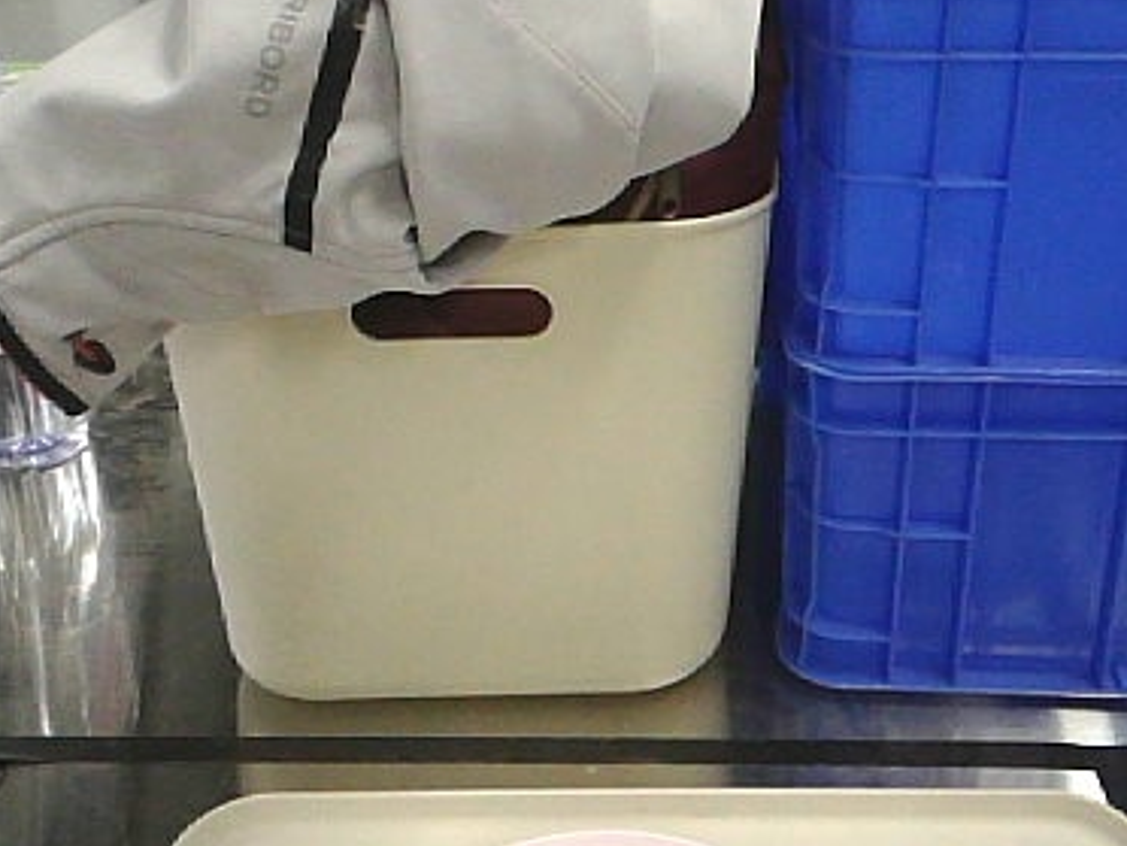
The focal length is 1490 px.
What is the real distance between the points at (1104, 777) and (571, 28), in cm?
39.1
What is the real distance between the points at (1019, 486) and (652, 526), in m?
0.155
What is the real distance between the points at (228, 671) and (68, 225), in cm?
28.7
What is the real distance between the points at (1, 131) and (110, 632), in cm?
32.8
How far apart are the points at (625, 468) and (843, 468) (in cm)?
9.4
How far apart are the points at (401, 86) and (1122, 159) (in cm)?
28.1
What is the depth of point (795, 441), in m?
0.656
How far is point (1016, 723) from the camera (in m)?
0.663
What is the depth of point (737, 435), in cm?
62.6
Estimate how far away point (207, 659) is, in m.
0.701
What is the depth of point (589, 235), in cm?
56.4
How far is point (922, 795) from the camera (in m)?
0.602
